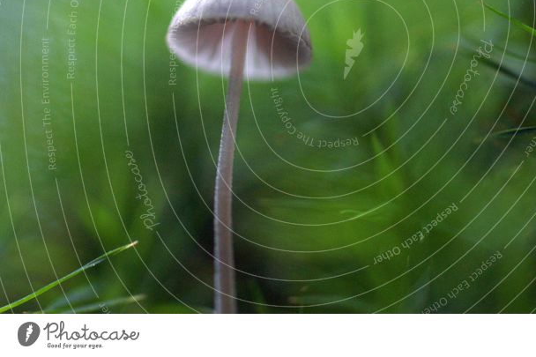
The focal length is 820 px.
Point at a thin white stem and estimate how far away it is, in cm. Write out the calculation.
Location: (227, 182)
Edge pixels: (221, 311), (237, 20)
Span in the image = sqrt((237 - 221)**2 + (311 - 20)**2) = 291 px
Actual span ~ 2.5 cm
Distance = focal length * actual span / span in the image = 820 * 2.5 / 291 = 7.0 cm
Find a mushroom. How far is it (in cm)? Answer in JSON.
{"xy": [238, 51], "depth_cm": 6.8}
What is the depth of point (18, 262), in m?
0.069
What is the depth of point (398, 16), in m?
0.072
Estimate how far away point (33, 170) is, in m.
0.070
